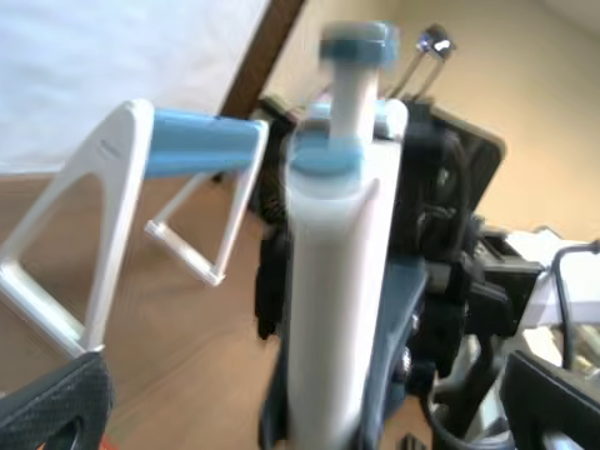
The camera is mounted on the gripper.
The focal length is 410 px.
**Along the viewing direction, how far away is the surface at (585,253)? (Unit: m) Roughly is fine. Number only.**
0.30

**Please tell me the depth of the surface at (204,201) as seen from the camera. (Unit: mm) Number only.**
972

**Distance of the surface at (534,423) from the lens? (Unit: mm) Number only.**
79

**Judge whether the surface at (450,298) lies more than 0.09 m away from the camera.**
yes

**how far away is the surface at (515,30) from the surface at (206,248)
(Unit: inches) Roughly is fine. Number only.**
132

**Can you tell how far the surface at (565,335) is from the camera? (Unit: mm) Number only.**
270

